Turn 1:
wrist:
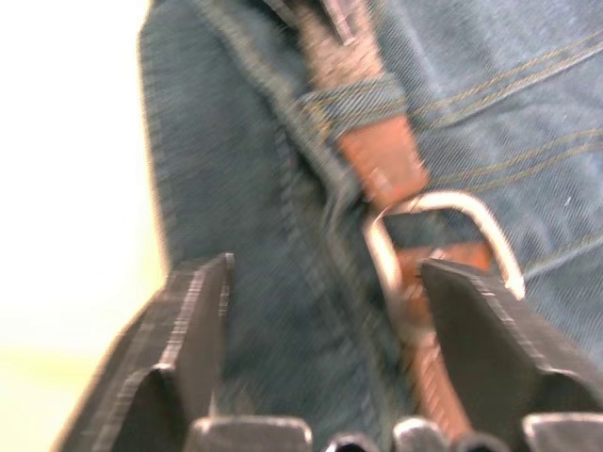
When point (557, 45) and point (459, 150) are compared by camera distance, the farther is point (557, 45).
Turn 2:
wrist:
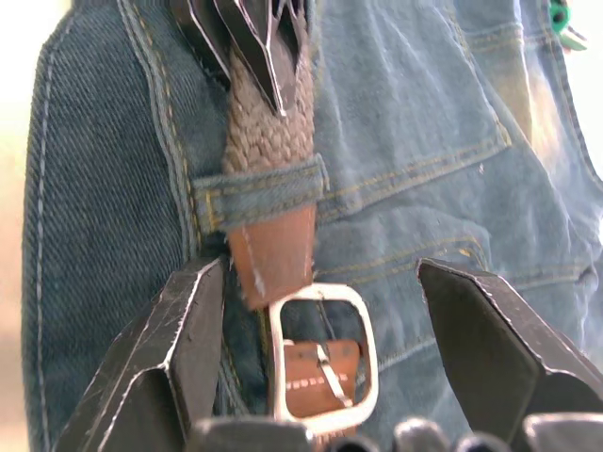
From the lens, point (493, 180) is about 23 cm away.
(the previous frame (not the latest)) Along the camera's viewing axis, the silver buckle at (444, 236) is 12 cm out.
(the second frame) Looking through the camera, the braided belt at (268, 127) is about 11 cm away.
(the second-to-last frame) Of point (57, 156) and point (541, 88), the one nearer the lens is point (57, 156).
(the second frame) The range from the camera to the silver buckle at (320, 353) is 12 cm.
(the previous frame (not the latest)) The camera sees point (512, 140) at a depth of 14 cm.
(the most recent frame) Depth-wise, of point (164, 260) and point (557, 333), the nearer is point (557, 333).
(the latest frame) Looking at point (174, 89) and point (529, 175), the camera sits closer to point (174, 89).
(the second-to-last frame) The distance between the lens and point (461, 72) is 15 cm.
